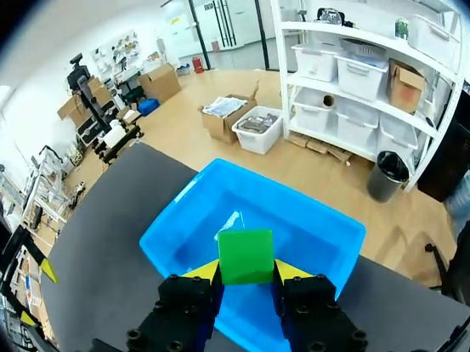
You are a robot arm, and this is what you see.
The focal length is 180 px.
Estimate the real-world distance between the blue plastic box at (317,240) and the small green cube at (245,251).
approximately 6.5 inches
I'm wondering whether the small green cube is less wide than 0.51 inches. (yes/no)
no
